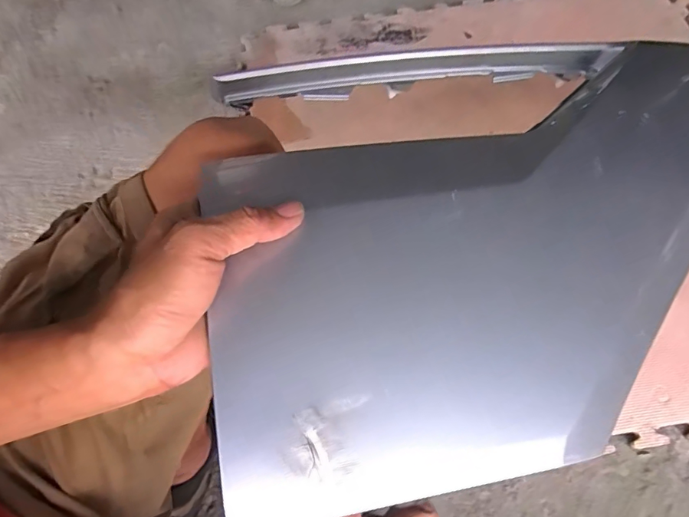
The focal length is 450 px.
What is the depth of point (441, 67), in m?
0.394
